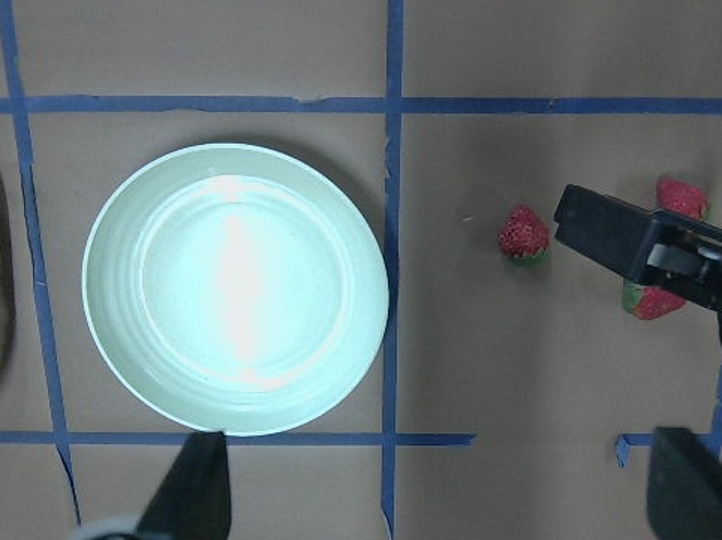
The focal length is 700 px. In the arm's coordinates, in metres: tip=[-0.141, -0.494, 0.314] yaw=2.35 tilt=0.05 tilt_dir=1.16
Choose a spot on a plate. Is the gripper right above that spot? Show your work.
Plate: at (235, 280)
Where the gripper would land: (405, 217)
Error right in the image ≈ -0.114 m
Error up in the image ≈ -0.039 m
Image right, in the arm's axes = (cos(yaw), sin(yaw)) = (cos(2.35), sin(2.35)) = (-0.703, 0.711)
Image up, in the arm's axes = (-sin(yaw), cos(yaw)) = (-0.711, -0.703)
Move = error right × image right + error up × image up = -0.114 × (-0.703, 0.711) + (-0.039) × (-0.711, -0.703) = (0.108, -0.054) m
Goal = tip + move = (-0.141, -0.494) + (0.108, -0.054) = (-0.033, -0.548) m
Distance to move = √(0.108² + (-0.054)²) = 0.121 m
Lined up (within 0.02 m)? 0.121 ≥ 0.02, so no
